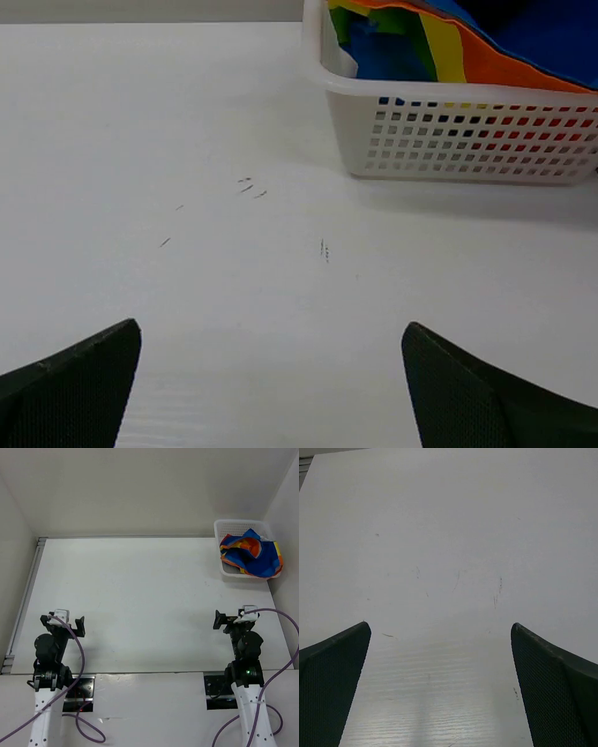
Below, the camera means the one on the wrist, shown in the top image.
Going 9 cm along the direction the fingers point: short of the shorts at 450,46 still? Yes
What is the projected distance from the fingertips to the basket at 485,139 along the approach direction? 19.4 cm
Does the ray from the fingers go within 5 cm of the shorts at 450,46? No
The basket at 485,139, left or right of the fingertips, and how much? 14.3 cm right
